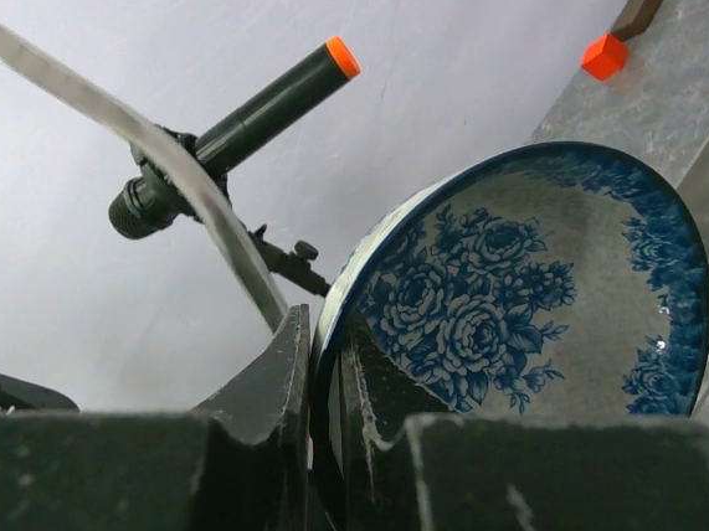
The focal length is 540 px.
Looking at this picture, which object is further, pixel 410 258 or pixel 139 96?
pixel 139 96

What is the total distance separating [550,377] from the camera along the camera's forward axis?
18.1cm

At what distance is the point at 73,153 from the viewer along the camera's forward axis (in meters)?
0.587

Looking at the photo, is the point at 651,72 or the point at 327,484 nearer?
the point at 327,484

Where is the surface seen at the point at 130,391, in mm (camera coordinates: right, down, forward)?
(-294, 165, 693)

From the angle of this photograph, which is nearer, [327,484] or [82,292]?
[327,484]

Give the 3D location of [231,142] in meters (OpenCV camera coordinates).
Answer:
(-0.095, -0.095, 0.407)

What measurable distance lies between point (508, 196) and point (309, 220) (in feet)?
1.639

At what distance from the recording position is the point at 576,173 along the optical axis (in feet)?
0.478

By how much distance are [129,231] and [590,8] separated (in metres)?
0.535

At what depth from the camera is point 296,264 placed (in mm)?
465

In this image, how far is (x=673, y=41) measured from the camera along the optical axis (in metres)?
0.416

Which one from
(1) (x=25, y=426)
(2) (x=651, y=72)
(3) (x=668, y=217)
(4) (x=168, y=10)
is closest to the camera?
(1) (x=25, y=426)

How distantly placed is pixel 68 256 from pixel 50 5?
0.276m

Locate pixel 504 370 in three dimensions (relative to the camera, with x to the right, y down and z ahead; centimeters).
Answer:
(5.0, 3.5, 18.1)

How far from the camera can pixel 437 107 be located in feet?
2.014

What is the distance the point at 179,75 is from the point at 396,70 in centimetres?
23.9

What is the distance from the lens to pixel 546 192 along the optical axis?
0.150 m

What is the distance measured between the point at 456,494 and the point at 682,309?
6.20 inches

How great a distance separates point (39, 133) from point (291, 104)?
354mm

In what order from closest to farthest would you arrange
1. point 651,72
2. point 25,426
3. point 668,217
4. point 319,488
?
point 25,426, point 319,488, point 668,217, point 651,72

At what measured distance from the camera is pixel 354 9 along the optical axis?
56.8 cm

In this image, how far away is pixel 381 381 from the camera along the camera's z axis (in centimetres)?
9.1
